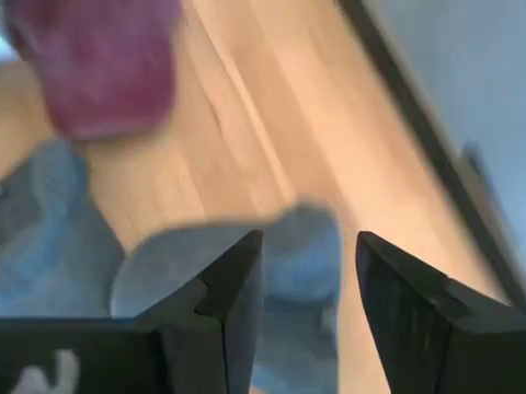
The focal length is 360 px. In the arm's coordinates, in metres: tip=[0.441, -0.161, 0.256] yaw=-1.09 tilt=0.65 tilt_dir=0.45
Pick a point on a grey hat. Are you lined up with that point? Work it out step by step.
Grey hat: pixel (285, 263)
Going straight down, the gripper lands at: (278, 289)
Gap right in the image ≈ 0.006 m
Gap up in the image ≈ 0.023 m
Image right, in the arm's axes = (cos(yaw), sin(yaw)) = (cos(-1.09), sin(-1.09)) = (0.462, -0.887)
Image up, in the arm's axes = (-sin(yaw), cos(yaw)) = (0.887, 0.462)
Move = gap right × image right + gap up × image up = 0.006 × (0.462, -0.887) + 0.023 × (0.887, 0.462) = (0.023, 0.005) m
New position = tip + move = (0.441, -0.161) + (0.023, 0.005) = (0.464, -0.156) m
Distance to move = √(0.023² + 0.005²) = 0.024 m
Lined up (within 0.02 m)? 0.024 ≥ 0.02, so no
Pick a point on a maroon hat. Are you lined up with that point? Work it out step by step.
Maroon hat: pixel (99, 60)
Going straight down, the gripper lands at: (278, 289)
Gap right in the image ≈ -0.181 m
Gap up in the image ≈ 0.222 m
Image right, in the arm's axes = (cos(yaw), sin(yaw)) = (cos(-1.09), sin(-1.09)) = (0.462, -0.887)
Image up, in the arm's axes = (-sin(yaw), cos(yaw)) = (0.887, 0.462)
Move = gap right × image right + gap up × image up = -0.181 × (0.462, -0.887) + 0.222 × (0.887, 0.462) = (0.113, 0.263) m
New position = tip + move = (0.441, -0.161) + (0.113, 0.263) = (0.554, 0.102) m
Distance to move = √(0.113² + 0.263²) = 0.286 m
Lined up (within 0.02 m)? 0.286 ≥ 0.02, so no
